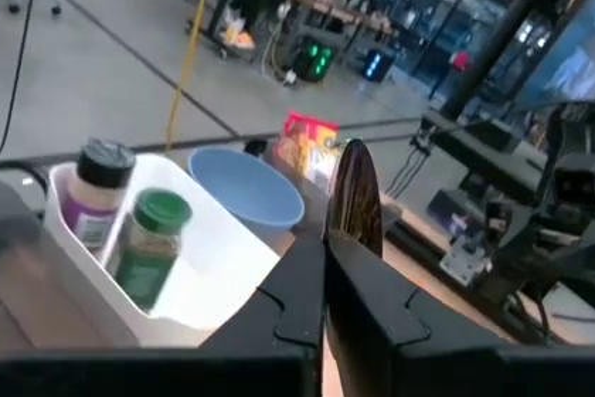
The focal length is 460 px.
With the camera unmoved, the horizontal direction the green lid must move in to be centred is right.
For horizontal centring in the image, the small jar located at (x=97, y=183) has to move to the right.
